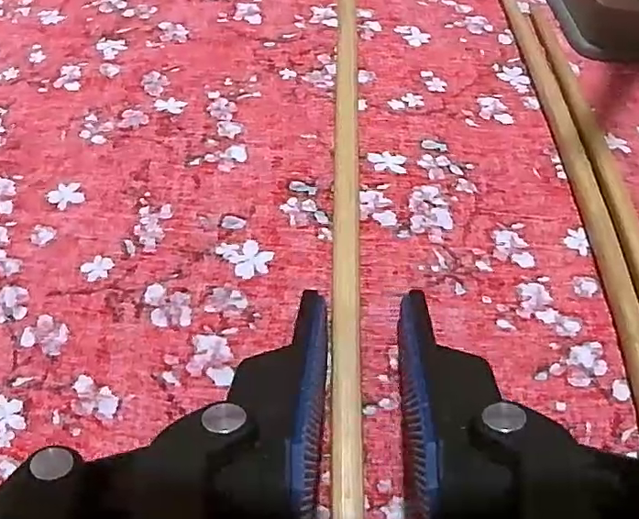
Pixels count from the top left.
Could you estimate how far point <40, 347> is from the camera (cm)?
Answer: 12.6
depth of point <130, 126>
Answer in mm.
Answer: 162
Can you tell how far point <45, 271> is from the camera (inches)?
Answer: 5.4
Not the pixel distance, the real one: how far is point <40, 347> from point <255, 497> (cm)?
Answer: 8.3
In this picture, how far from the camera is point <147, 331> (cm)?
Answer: 13.0
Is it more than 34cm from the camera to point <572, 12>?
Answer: no
